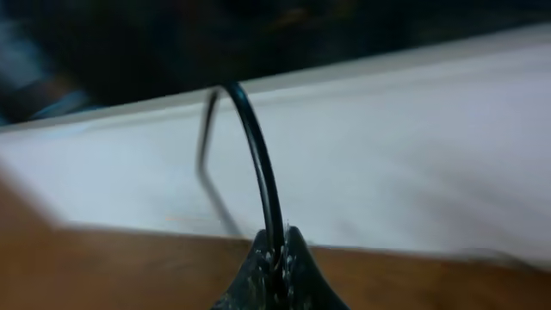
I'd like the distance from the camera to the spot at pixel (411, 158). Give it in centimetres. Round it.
41 cm.
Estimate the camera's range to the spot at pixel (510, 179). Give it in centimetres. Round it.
39 cm.
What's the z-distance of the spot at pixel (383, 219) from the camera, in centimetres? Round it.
51 cm.
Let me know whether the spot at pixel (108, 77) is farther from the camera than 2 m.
No.
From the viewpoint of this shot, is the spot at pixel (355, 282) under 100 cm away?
Yes.
